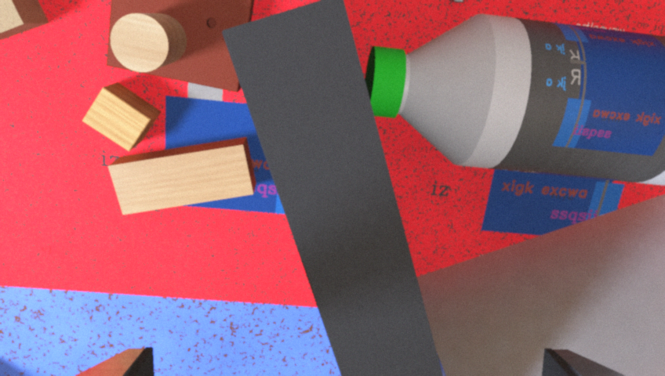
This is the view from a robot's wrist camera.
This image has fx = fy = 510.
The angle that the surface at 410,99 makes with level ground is 38°.
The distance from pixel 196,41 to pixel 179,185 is 3 inches.
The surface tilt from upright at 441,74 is 49°.
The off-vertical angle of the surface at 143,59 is 90°.
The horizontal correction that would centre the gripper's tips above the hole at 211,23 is 4 inches.
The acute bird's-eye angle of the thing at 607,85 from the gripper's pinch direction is 5°.
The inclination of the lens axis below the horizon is 71°.
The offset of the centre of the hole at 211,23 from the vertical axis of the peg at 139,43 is 1 inch.
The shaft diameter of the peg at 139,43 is 1 inch.
